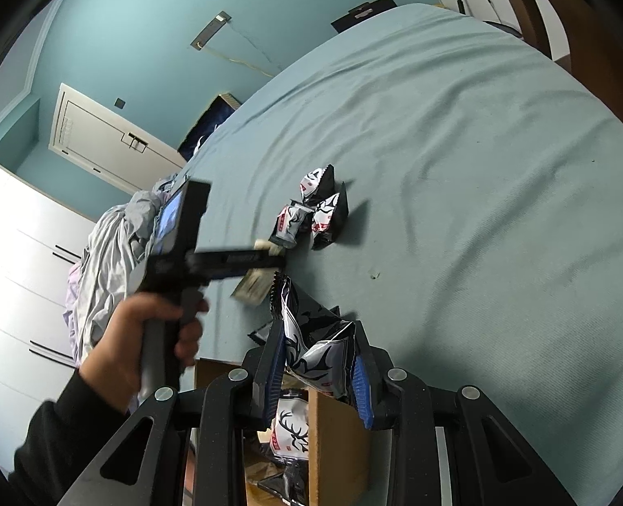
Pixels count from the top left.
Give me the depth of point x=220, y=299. Approx. 38.7 centimeters.
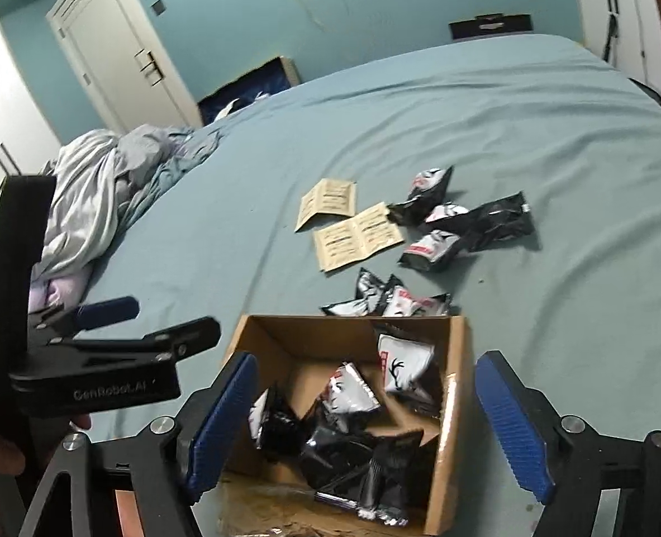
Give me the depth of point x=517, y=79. Approx. 51.0 centimeters.
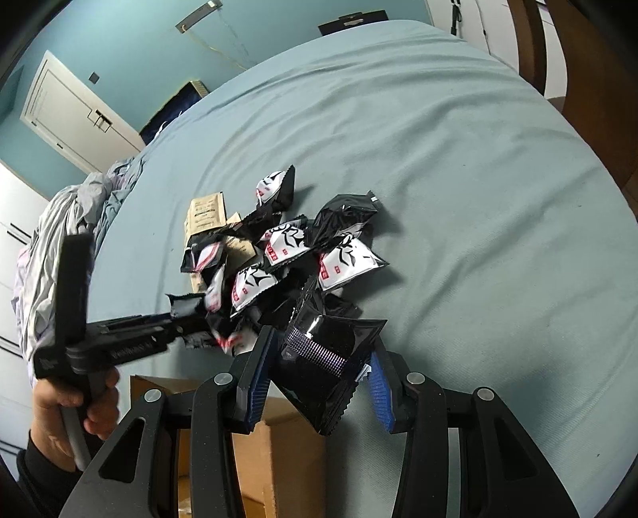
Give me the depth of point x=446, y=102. Approx. 23.0 centimeters.
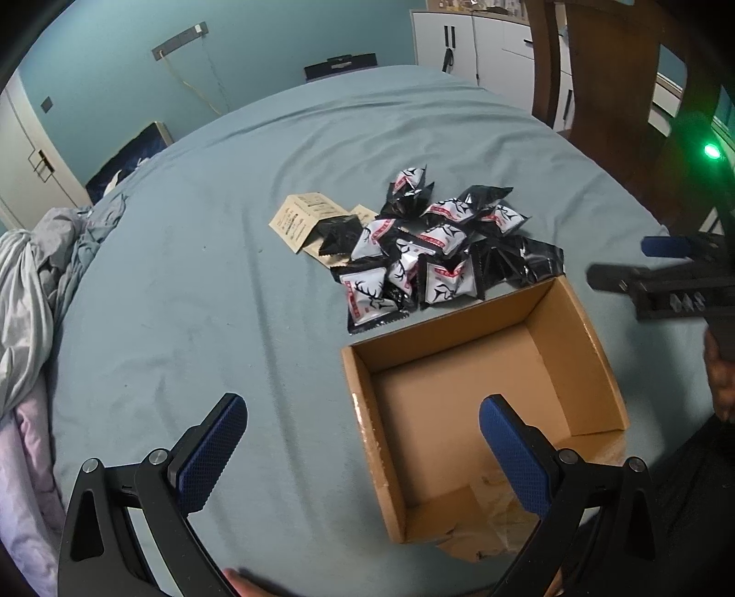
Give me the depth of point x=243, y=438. Approx. 23.1 centimeters.
